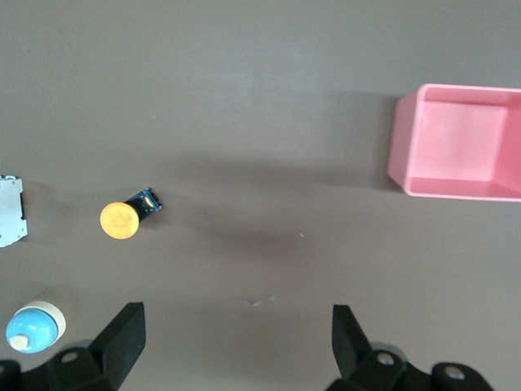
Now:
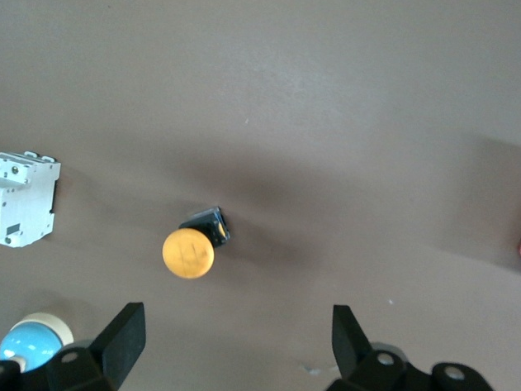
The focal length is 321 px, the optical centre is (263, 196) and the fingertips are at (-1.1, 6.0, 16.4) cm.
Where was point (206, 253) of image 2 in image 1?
[131, 217]
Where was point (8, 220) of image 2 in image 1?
out of view
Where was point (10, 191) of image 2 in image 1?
out of view
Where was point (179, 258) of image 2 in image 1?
[113, 224]
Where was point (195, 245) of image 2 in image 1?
[121, 213]
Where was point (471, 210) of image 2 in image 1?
[343, 150]
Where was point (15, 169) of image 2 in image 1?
out of view
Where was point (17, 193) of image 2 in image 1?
out of view
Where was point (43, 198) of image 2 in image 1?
[13, 208]
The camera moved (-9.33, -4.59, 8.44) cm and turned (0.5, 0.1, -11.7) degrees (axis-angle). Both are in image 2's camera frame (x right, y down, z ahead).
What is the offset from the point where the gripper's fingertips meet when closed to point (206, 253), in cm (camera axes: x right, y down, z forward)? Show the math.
In image 1: (131, 217)
Lens distortion: small
With the camera's turn undone = (131, 217) rotated by (-0.5, -0.1, 11.7) degrees = (129, 193)
Parallax in x = 129 - 206 = -77 px
Pixels from centre = 129 - 263 = -134 px
Depth = (focal length * move right - pixels from centre * move ahead) / parallax = (321 * (-9.33) - (-134) * 8.44) / (-77) = (-2994.93 - (-1130.96)) / (-77) = -1863.97 / (-77) = 24.2 cm
Right of the camera = (x - centre x) * depth / focal length = (206 - 263) * 24.2 / 321 = -4.3 cm
Down from the camera = (y - centre y) * depth / focal length = (253 - 196) * 24.2 / 321 = 4.3 cm
Offset = (right, down, depth) - fingertips = (-4.3, 4.3, 24.2) - (-1.1, 6.0, 16.4) = (-3.2, -1.7, 7.8) cm
Between the fingers? no
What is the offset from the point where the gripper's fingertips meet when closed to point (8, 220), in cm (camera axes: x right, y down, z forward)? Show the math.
In image 1: out of view, so can't triangulate
Depth ≈ 26.1 cm
Right of the camera ≈ -21.0 cm
Down from the camera ≈ 2.0 cm
Offset = (right, down, depth) - fingertips = (-21.0, 2.0, 26.1) - (-1.1, 6.0, 16.4) = (-19.9, -4.0, 9.7) cm
Between the fingers? no
